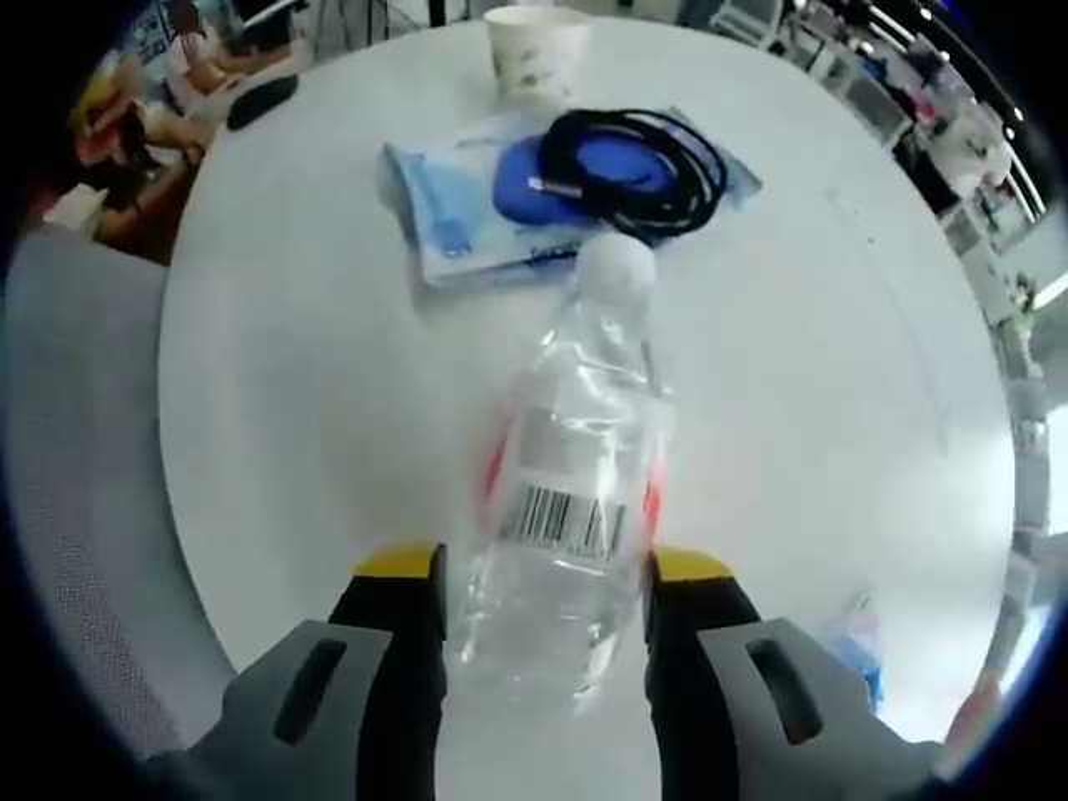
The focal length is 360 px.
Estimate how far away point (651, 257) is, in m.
0.124
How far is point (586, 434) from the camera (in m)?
0.090
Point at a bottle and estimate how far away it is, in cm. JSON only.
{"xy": [573, 483], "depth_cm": 8.6}
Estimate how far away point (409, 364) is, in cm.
14.5
